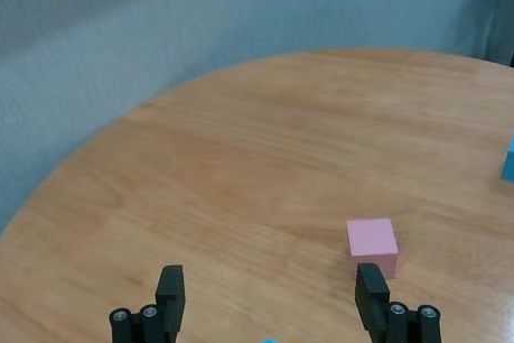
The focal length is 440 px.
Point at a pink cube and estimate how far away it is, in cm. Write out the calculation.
Position in the image: (373, 242)
Endpoints: (350, 250), (396, 248)
Apparent size = sqrt((396 - 350)**2 + (250 - 248)**2) = 46 px
Physical size ~ 3.0 cm
Depth = focal length * physical size / apparent size = 440 * 3.0 / 46 = 28.7 cm
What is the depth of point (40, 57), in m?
0.435
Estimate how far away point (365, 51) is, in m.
0.543
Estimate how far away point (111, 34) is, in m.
0.477
